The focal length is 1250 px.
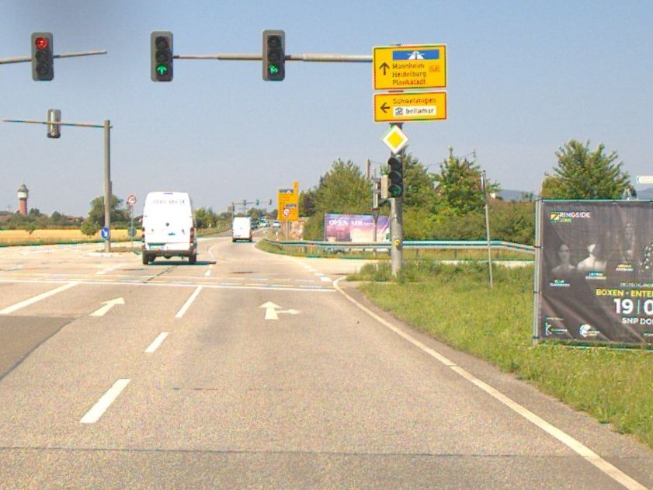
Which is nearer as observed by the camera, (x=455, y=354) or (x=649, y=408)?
(x=649, y=408)

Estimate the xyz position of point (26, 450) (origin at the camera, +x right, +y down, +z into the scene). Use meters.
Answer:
(-2.08, 1.35, 8.67)

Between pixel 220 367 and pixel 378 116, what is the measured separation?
22.4 m

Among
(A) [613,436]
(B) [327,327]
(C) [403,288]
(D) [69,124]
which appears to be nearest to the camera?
(A) [613,436]

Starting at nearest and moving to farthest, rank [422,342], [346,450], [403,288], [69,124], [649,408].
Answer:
[346,450]
[649,408]
[422,342]
[403,288]
[69,124]

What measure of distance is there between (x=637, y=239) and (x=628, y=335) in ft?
3.82

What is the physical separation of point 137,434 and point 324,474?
204cm

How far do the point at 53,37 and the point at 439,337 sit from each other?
2296 cm

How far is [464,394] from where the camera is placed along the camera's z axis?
1212cm

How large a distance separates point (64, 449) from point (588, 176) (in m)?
61.1

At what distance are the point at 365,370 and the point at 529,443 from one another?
198 inches

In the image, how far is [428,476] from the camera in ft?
26.4

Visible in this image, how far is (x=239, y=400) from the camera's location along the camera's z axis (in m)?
11.4

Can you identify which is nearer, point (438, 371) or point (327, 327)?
point (438, 371)

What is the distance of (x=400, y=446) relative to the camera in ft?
29.8

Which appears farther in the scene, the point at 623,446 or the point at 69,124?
the point at 69,124

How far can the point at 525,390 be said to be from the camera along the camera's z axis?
40.5 ft

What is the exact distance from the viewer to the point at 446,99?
3562 cm

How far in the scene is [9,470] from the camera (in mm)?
7842

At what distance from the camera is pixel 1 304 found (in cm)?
2405

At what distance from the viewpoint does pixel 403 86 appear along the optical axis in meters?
35.8

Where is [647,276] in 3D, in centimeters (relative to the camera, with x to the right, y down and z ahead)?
(403, 37, 1586)

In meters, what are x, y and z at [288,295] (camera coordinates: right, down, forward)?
(-0.90, 1.11, 29.29)
